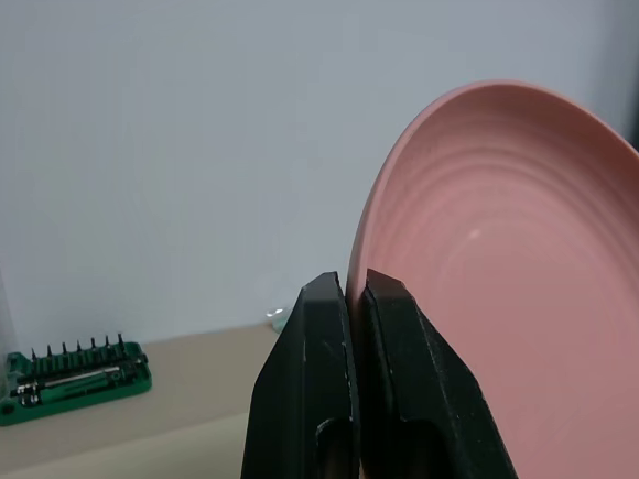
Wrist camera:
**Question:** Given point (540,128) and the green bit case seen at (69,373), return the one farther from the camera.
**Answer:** The green bit case seen at (69,373).

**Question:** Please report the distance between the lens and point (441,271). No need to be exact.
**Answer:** 14 cm.

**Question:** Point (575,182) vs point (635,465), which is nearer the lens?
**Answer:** Point (635,465).

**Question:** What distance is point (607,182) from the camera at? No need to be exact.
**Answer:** 18 cm.

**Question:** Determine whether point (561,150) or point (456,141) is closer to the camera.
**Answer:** Point (456,141).

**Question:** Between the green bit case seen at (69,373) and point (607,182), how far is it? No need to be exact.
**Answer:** 53 cm.

